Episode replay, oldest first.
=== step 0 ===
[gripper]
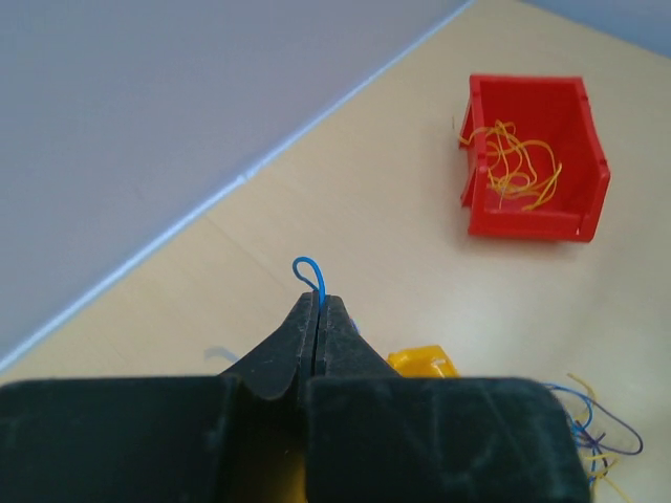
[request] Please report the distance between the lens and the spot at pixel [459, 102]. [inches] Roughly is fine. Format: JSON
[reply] {"answer_in": 21}
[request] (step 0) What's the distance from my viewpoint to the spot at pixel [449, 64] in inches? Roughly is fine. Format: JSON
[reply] {"answer_in": 23}
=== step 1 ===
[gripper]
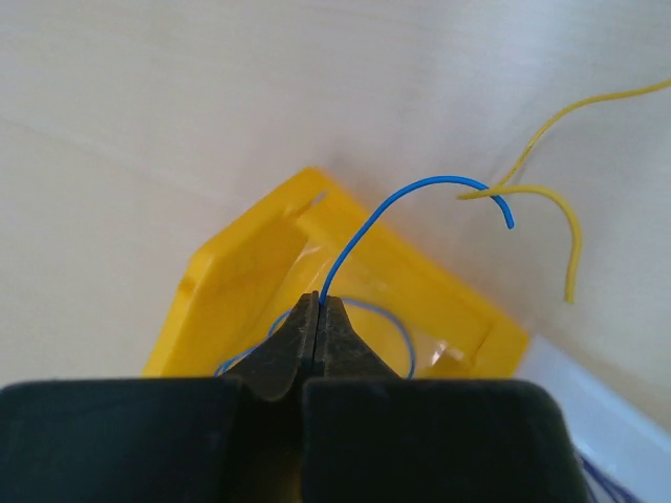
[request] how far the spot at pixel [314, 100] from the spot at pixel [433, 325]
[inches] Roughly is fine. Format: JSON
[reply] {"answer_in": 5}
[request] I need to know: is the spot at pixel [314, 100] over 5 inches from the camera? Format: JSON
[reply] {"answer": true}
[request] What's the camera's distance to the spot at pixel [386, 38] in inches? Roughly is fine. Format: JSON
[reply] {"answer_in": 8}
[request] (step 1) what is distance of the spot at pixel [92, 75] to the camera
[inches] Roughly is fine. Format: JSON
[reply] {"answer_in": 11}
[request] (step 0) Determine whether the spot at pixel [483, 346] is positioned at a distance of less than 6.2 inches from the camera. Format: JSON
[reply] {"answer": false}
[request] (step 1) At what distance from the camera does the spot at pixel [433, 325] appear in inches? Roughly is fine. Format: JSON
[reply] {"answer_in": 7}
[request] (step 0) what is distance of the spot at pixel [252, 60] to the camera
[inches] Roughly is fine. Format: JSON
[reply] {"answer_in": 16}
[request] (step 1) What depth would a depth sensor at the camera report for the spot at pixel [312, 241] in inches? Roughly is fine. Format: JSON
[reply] {"answer_in": 9}
